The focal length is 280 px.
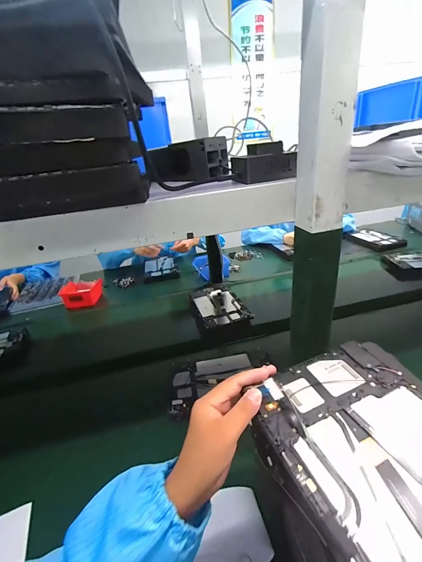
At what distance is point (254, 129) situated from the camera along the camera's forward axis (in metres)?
0.770

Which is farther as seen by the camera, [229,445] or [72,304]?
[72,304]

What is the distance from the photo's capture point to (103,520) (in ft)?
0.770

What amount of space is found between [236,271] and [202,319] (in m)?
0.400

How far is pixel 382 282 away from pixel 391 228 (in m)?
0.579

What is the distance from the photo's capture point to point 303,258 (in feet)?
1.168

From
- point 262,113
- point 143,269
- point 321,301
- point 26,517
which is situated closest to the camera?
point 321,301

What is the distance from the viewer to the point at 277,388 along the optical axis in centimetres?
27.9

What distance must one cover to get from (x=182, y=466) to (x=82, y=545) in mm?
96

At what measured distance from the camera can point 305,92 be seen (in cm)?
29.1

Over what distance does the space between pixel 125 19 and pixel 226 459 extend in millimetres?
1225

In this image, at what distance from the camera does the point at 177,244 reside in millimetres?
1315

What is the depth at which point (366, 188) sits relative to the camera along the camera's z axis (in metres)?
0.361

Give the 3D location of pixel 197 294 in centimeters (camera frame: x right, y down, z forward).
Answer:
(-5.0, 4.7, 101.7)

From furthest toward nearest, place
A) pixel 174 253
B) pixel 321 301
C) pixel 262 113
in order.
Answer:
pixel 174 253
pixel 262 113
pixel 321 301

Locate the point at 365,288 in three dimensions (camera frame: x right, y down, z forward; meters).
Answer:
(0.615, 0.030, 1.132)

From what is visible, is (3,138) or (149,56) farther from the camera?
(149,56)

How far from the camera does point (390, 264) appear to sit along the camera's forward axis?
3.577ft

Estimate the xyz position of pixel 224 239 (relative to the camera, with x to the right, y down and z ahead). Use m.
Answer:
(0.071, -0.220, 1.494)

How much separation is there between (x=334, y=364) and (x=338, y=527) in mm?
144

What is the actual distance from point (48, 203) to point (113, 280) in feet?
3.204

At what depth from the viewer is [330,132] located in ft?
0.933

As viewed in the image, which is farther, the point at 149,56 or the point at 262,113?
the point at 149,56
